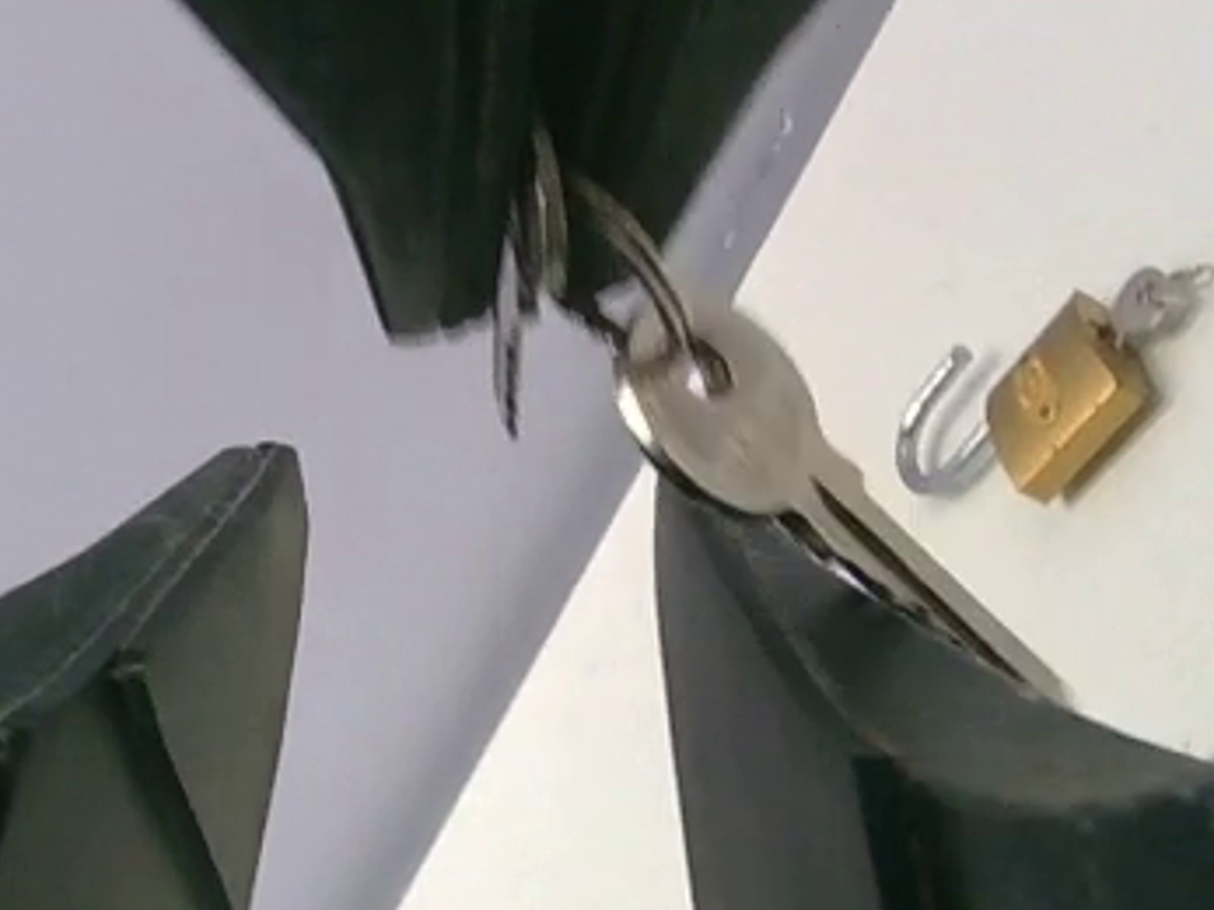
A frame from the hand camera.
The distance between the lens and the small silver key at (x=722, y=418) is 10.7 centimetres.
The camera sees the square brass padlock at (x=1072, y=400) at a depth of 34.4 centimetres.
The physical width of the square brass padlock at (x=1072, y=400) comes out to 4.3 centimetres.
